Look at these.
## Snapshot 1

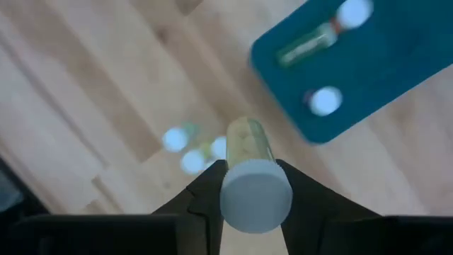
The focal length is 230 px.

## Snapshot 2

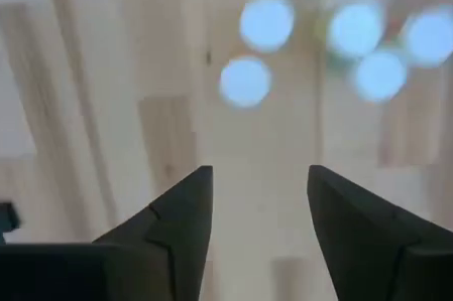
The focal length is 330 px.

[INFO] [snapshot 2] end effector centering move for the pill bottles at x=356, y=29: right 5.1 centimeters, then up 4.2 centimeters
